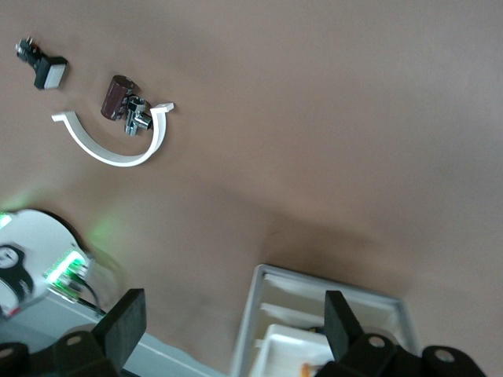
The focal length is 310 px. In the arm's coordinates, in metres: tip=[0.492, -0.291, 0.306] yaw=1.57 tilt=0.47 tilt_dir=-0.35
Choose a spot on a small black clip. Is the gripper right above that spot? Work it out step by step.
Small black clip: at (44, 65)
Spot straight below the gripper: (283, 124)
Error right in the picture ≈ -0.329 m
Error up in the picture ≈ 0.083 m
Picture right, in the arm's axes = (cos(yaw), sin(yaw)) = (cos(1.57), sin(1.57)) = (0.001, 1.000)
Picture up, in the arm's axes = (-sin(yaw), cos(yaw)) = (-1.000, 0.001)
Move = error right × picture right + error up × picture up = -0.329 × (0.001, 1.000) + 0.083 × (-1.000, 0.001) = (-0.083, -0.329) m
Target = tip + move = (0.492, -0.291) + (-0.083, -0.329) = (0.409, -0.620) m
Distance to move = √((-0.083)² + (-0.329)²) = 0.339 m
Lined up (within 0.02 m)? 0.339 ≥ 0.02, so no
